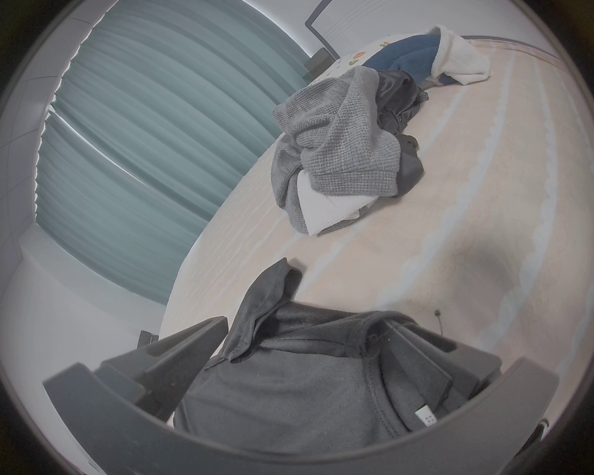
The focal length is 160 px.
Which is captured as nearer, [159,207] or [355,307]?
[355,307]

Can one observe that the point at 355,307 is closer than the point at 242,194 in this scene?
Yes

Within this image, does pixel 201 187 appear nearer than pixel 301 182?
No

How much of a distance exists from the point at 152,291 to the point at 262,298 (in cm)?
251.3

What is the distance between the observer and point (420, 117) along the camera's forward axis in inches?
6.84

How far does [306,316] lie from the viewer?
0.135m

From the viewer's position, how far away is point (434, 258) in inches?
3.98

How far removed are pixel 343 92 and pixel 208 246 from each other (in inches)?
28.18

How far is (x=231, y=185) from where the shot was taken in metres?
1.320

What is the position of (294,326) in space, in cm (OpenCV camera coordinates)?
(-0.2, 8.4, 14.0)

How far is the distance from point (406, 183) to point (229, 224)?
566 mm

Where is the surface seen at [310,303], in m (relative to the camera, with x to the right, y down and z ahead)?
(0.014, 0.070, 0.163)

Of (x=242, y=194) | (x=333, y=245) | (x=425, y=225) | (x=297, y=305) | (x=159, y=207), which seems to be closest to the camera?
(x=425, y=225)

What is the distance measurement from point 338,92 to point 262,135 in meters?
1.258

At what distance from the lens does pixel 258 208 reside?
423 millimetres

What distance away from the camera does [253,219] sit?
1.326 ft

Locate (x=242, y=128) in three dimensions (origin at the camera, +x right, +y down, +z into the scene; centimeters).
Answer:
(-42.7, -86.6, 108.7)

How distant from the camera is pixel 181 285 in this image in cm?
75.4

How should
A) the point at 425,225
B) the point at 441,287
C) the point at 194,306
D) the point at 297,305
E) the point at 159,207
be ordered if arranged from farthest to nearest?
1. the point at 159,207
2. the point at 194,306
3. the point at 297,305
4. the point at 425,225
5. the point at 441,287

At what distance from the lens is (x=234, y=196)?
0.794m

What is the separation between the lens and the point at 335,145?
13.2 cm

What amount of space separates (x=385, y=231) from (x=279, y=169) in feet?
0.602

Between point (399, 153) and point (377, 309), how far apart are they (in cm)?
14.4
